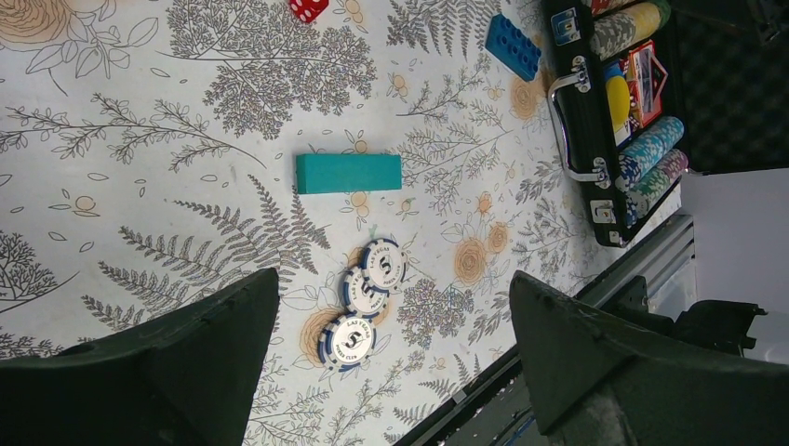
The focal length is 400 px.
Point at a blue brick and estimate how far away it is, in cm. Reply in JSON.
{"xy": [508, 44], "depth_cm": 35.5}
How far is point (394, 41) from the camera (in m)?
0.30
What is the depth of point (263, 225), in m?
0.25
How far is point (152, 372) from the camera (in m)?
0.07
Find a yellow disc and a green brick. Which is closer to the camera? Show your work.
Yellow disc: pixel (617, 90), depth ≈ 41.2 cm
Green brick: pixel (327, 172), depth ≈ 25.8 cm
Comparison: 25.8 < 41.2
Closer: green brick
